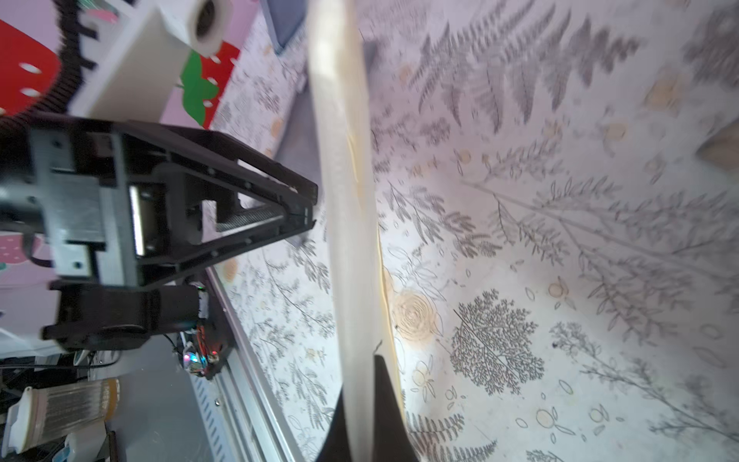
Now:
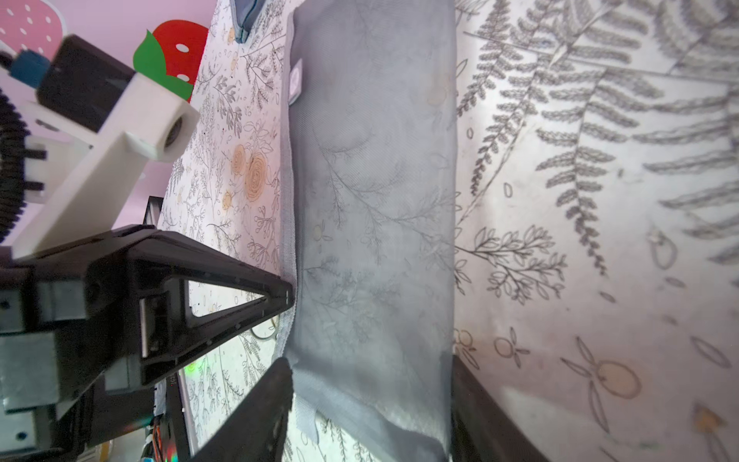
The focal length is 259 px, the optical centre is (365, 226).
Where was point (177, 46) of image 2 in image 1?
[212, 58]
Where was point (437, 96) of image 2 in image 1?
[403, 75]
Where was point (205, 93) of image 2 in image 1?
[240, 89]
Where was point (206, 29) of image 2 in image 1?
[238, 47]
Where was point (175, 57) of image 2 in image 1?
[210, 67]
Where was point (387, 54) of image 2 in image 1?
[380, 59]
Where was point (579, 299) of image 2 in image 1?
[454, 136]
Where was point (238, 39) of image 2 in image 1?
[277, 53]
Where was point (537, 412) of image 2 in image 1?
[443, 181]
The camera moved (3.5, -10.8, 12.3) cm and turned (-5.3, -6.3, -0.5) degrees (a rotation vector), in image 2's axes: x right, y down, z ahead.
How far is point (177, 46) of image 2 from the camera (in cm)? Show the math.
Same point in image 1: (212, 58)
Lens distortion: small, but non-square pixels can throw off triangulation
Estimated depth ≈ 37.5 cm
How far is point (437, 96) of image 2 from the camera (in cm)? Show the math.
Same point in image 1: (403, 75)
Lens distortion: small, but non-square pixels can throw off triangulation
Estimated depth ≈ 11.1 cm
